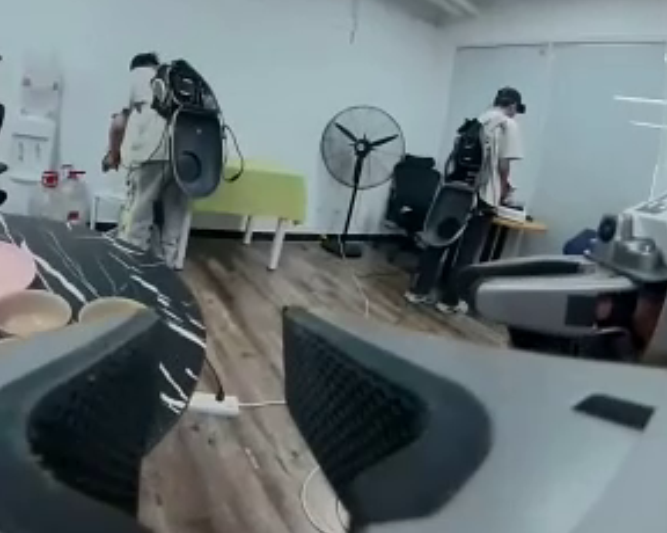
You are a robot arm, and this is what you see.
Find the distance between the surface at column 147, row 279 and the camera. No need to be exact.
2 feet from the camera.

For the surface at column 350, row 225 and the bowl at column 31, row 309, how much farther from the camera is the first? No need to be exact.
Around 11 feet deeper.

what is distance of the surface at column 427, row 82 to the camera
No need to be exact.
Estimated at 13 feet.

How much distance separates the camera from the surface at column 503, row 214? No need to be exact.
9 feet or so.

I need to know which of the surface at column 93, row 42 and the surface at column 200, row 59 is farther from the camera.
The surface at column 200, row 59 is the farther one.

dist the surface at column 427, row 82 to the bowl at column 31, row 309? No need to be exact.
I'd say 14 feet.

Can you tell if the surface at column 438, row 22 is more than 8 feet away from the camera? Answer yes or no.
yes

